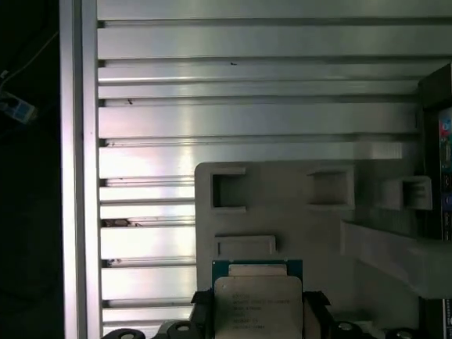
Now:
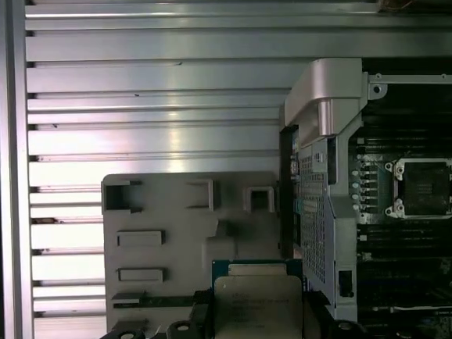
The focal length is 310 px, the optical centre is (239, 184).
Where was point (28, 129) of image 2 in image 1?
[98, 105]
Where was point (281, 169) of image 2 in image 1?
[424, 155]
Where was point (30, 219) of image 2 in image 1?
[100, 220]
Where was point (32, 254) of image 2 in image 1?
[101, 265]
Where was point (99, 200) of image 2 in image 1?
[191, 195]
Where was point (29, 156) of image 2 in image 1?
[98, 139]
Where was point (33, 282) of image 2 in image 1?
[102, 301]
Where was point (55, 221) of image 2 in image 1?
[130, 223]
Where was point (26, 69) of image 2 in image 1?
[97, 30]
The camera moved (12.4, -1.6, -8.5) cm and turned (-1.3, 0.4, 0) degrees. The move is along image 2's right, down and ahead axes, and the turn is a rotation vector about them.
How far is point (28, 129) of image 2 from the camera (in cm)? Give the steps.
Same point in image 1: (98, 105)
Lens distortion: small
Without the rotation = (98, 105) rotated by (1.3, -0.4, 0) degrees = (95, 97)
Disparity in x = 95 - 28 = 67 px
Pixels from centre = 95 - 239 = -144 px
Depth = (focal length · move right - pixels from centre · move ahead) / disparity = (310 · 12.4 - (-144) · (-8.5)) / 67 = (3844 - 1224) / 67 = 2620 / 67 = 39.1 cm
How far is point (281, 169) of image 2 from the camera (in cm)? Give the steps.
Same point in image 1: (424, 155)
Lens distortion: small
Without the rotation = (424, 155) rotated by (1.3, -0.4, 0) degrees = (422, 148)
Disparity in x = 422 - 281 = 141 px
Pixels from centre = 422 - 239 = 183 px
Depth = (focal length · move right - pixels from centre · move ahead) / disparity = (310 · 12.4 - 183 · (-8.5)) / 141 = (3844 - (-1555.5)) / 141 = 5399.5 / 141 = 38.3 cm
